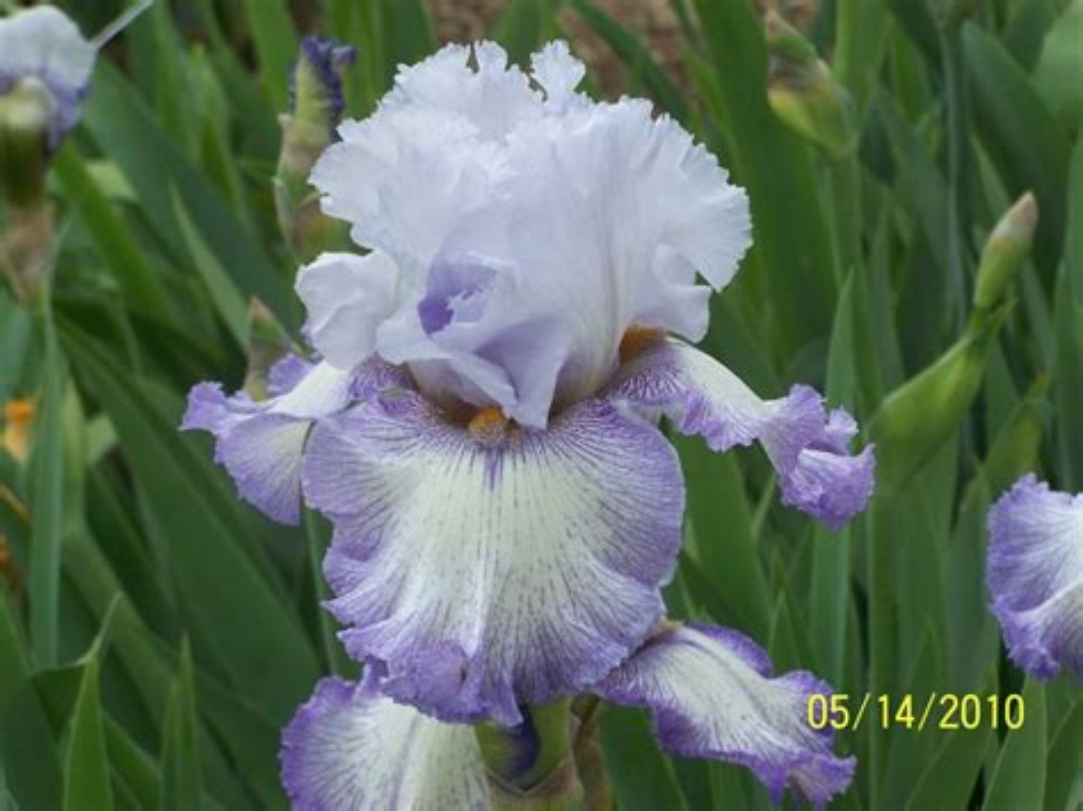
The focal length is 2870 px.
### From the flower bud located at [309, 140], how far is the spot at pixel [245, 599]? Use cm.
15.5

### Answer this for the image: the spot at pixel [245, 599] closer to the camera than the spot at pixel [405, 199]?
No.

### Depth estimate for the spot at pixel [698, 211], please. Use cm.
63.4

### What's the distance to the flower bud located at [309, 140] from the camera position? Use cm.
78.8

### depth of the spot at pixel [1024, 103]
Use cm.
100.6

